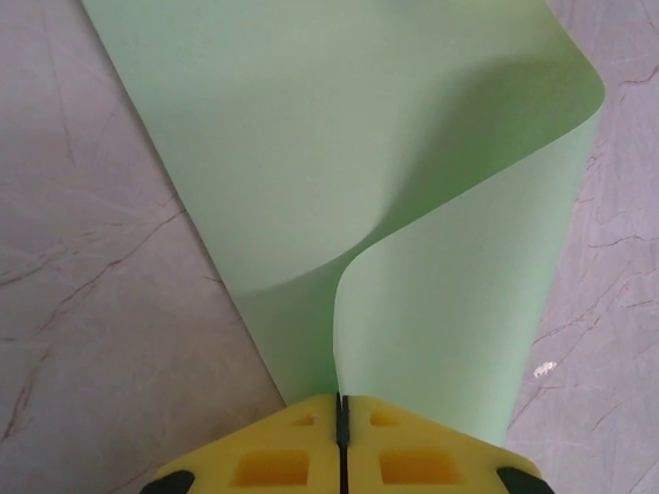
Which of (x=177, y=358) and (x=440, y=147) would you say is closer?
(x=177, y=358)

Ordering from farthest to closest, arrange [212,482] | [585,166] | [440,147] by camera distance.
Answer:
[585,166] → [440,147] → [212,482]

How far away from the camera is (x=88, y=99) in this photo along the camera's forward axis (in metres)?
0.07

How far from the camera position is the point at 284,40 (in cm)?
8.5

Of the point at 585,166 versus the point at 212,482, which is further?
the point at 585,166

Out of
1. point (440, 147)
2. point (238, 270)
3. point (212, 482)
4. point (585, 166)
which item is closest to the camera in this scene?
point (212, 482)

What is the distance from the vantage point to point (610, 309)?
0.491ft

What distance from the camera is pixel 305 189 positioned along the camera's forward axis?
89 mm

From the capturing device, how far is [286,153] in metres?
0.09

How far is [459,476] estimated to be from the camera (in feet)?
0.20

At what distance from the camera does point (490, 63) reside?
112 millimetres

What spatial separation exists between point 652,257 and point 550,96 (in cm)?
8.0

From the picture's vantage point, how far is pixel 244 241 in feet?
0.28

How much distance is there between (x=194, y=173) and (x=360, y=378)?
0.05 m

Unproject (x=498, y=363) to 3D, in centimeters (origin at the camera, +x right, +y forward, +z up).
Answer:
(4.4, 11.8, -3.0)

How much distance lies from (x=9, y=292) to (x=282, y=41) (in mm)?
61

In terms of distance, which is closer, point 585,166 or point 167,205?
point 167,205

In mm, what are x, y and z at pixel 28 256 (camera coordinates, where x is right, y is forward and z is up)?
(-44, 68, -1)

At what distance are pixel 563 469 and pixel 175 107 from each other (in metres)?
0.15

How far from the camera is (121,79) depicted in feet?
0.24

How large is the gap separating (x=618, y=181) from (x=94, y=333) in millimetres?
154

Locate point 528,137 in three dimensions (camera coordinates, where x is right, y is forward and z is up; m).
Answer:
(0.052, 0.119, 0.029)
